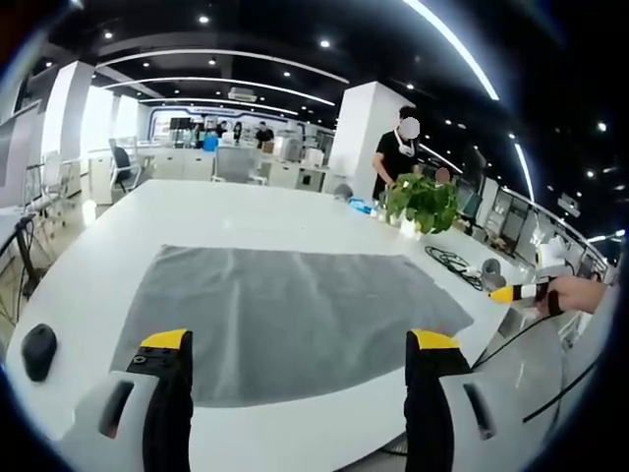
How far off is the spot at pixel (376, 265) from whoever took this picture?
553 mm

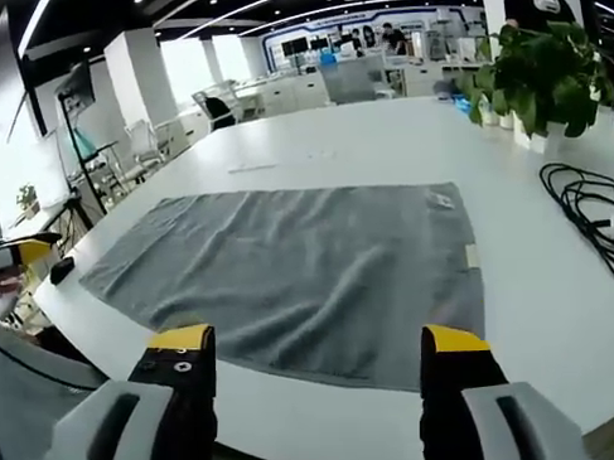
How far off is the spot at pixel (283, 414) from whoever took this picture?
193 mm

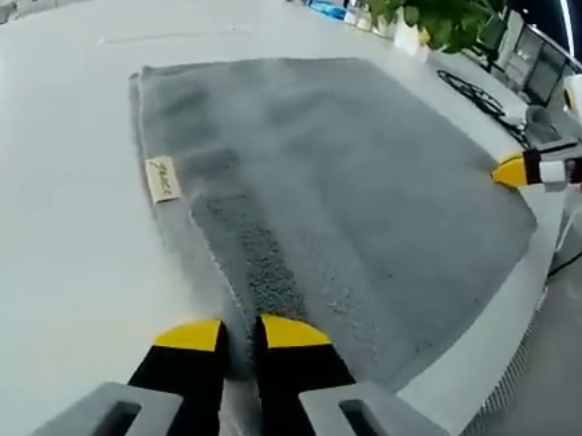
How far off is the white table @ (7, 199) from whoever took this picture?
122 mm

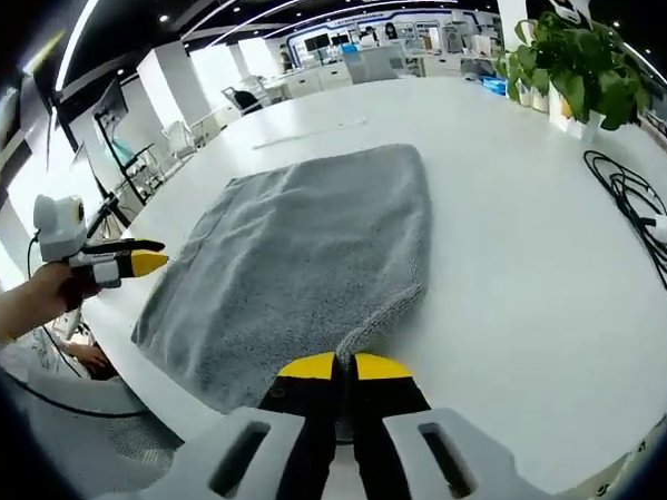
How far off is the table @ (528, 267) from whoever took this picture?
154 mm

